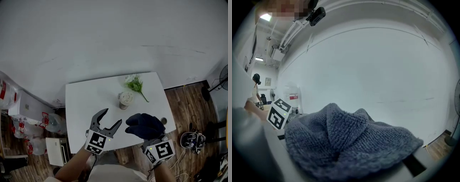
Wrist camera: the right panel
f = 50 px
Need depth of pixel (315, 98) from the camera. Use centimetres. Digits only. 74.0
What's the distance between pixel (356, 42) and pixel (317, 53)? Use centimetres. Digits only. 65.6
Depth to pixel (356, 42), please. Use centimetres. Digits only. 55.6
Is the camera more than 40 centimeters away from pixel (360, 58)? Yep.
